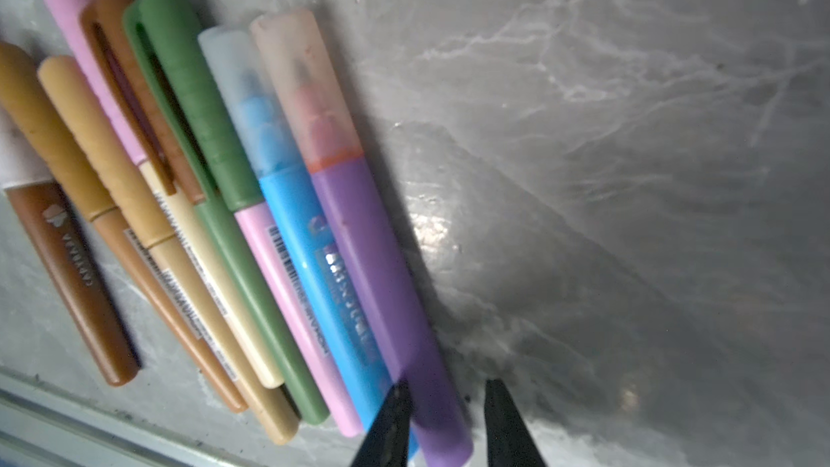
<question>Seen through the back of a slide of this image, which side holds the brown pen near [119, 362], left or right?
Options: right | left</question>
<answer>right</answer>
<question>To carry the purple felt-tip pen near [299, 66] over to the brown pen near [119, 362], should the arm head toward the left side of the frame?
Options: no | yes</question>
<answer>yes</answer>
<question>Would a depth camera at this viewpoint give the brown pen near [119, 362] a lesser depth reading than the purple felt-tip pen near [299, 66]?
Options: yes | no</question>
<answer>no</answer>
<question>For a time-of-flight sensor at the lens, would the purple felt-tip pen near [299, 66] or the brown pen near [119, 362] return its echo later? Answer the purple felt-tip pen near [299, 66] or the brown pen near [119, 362].
Options: the purple felt-tip pen | the brown pen</question>
<answer>the brown pen</answer>
